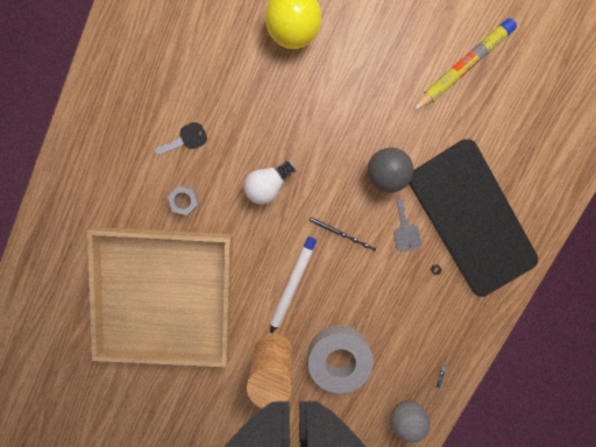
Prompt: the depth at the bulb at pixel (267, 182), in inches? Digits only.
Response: 13.6

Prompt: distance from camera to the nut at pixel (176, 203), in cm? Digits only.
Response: 37.0

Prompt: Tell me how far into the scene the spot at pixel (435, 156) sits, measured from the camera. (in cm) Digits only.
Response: 36.9

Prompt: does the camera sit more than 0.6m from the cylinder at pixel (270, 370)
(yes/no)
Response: no

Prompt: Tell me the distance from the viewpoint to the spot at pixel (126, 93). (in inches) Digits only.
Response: 14.2

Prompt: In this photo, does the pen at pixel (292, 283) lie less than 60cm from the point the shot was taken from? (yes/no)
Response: yes

